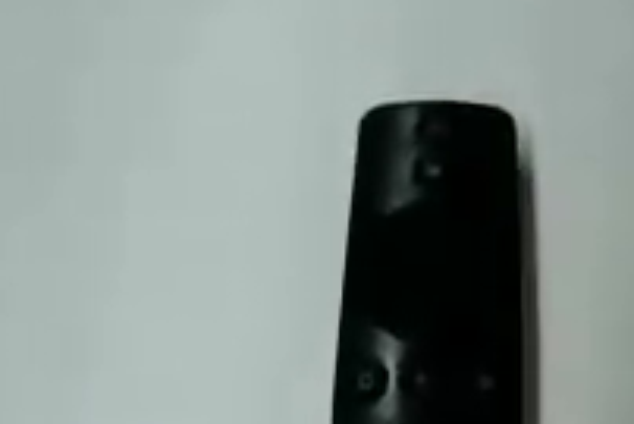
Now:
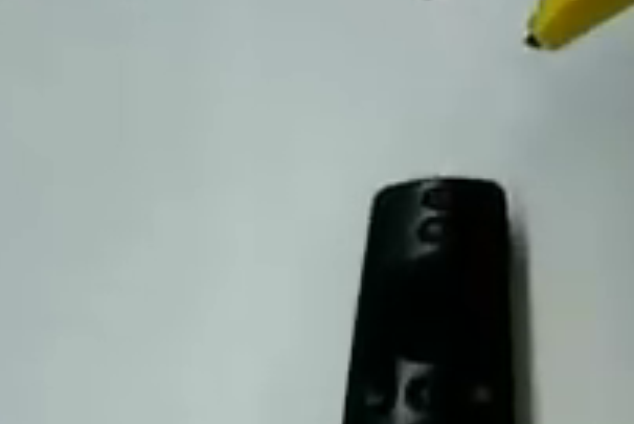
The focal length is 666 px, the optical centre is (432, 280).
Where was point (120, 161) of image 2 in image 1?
[295, 107]
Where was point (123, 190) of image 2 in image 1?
[317, 148]
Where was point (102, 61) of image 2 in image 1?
out of view
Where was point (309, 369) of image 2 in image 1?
out of view
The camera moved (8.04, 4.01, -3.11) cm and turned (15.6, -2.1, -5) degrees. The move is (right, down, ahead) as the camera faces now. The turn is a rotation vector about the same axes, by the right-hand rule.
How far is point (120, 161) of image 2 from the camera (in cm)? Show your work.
Match in image 1: (295, 107)
Lens distortion: too large to triangulate
Depth ≈ 21.1 cm
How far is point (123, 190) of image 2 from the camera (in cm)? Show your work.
Match in image 1: (317, 148)
Lens distortion: too large to triangulate
Depth ≈ 20.3 cm
